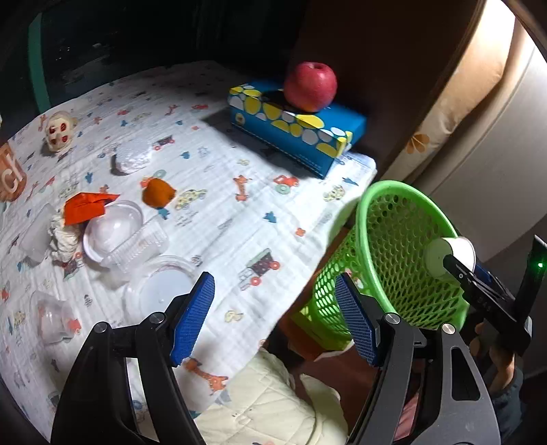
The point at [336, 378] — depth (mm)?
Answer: about 659 millimetres
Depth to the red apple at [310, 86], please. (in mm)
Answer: about 257 millimetres
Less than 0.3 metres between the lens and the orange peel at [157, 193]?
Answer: yes
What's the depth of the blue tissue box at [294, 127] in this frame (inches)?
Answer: about 11.7 inches
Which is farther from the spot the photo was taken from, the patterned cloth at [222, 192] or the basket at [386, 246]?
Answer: the basket
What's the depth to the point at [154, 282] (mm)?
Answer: about 204 millimetres
